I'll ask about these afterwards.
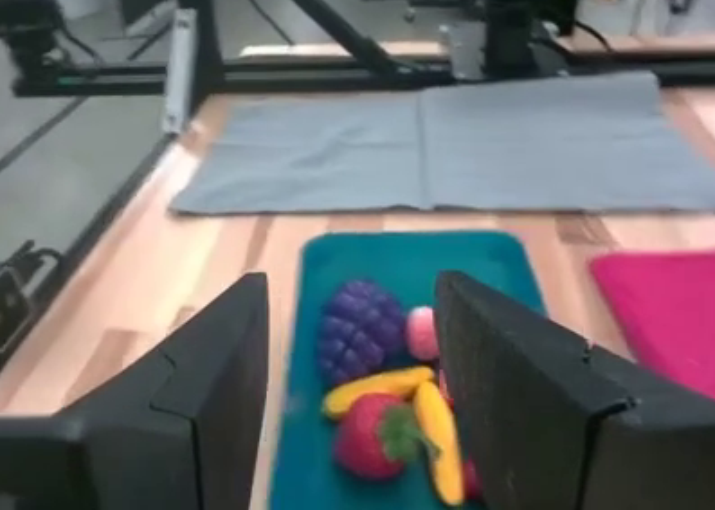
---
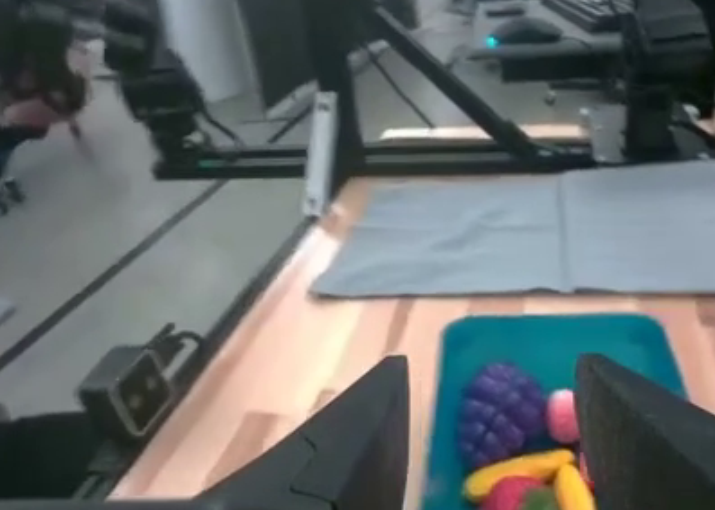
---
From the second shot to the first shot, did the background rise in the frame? yes
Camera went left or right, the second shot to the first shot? right
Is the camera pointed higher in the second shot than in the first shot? yes
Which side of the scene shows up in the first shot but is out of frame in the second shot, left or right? right
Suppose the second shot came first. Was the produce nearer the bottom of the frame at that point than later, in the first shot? yes
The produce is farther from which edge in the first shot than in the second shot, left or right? right
